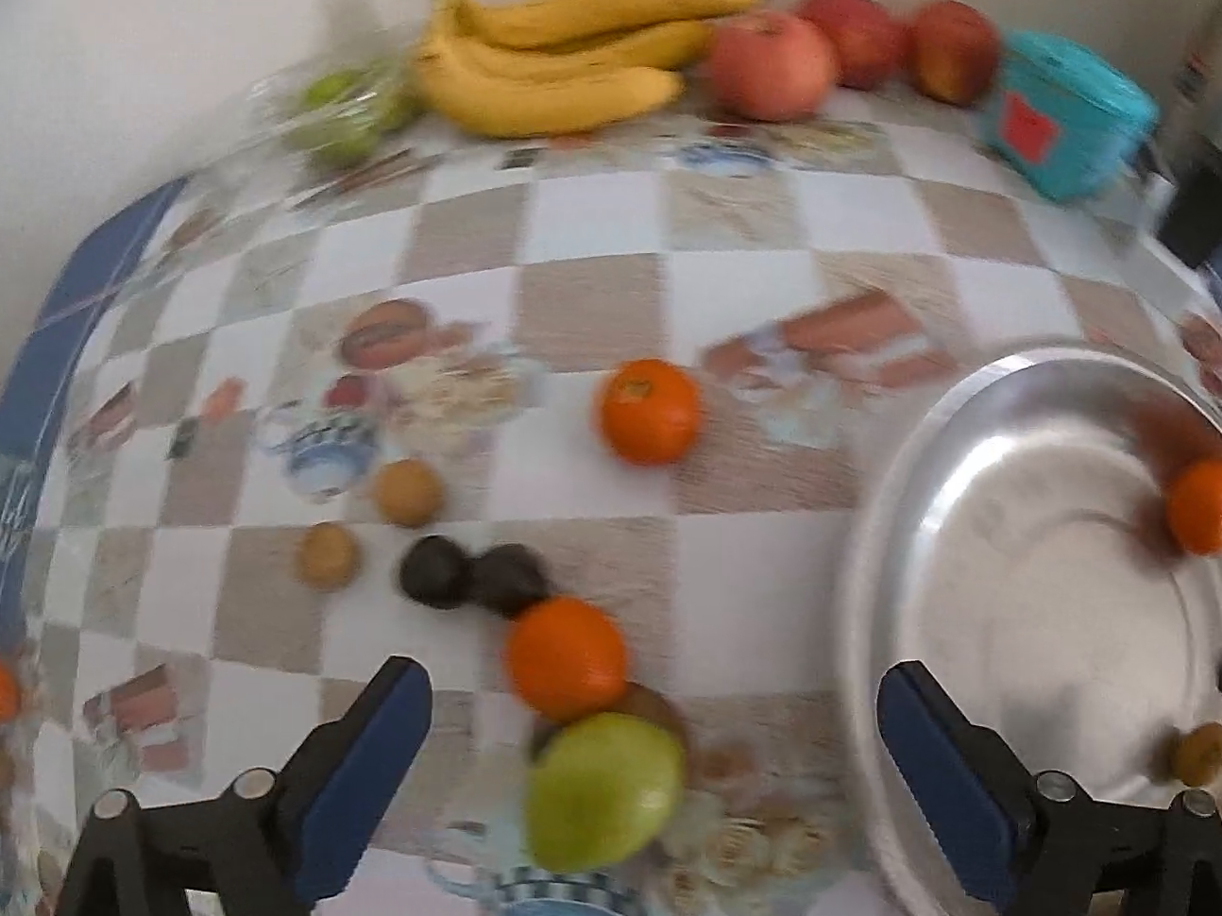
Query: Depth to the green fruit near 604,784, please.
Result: 13.8 centimetres
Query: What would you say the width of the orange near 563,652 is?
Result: 3.5 centimetres
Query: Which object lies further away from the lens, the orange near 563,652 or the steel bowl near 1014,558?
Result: The steel bowl
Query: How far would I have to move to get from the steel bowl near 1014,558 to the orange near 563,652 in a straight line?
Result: 16.1 centimetres
